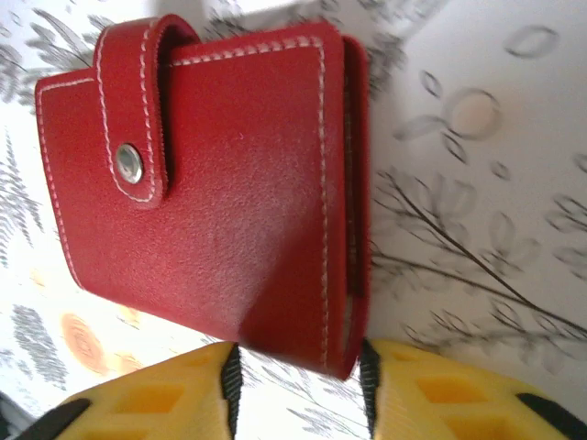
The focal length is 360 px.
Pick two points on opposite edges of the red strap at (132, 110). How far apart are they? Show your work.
Actual size: about 4.1 cm
Edges: (116, 186), (152, 18)
Size in pixels = sqrt((152 - 116)^2 + (186 - 18)^2) = 172 px
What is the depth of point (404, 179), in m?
0.076
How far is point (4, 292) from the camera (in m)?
0.217
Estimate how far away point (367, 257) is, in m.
0.081
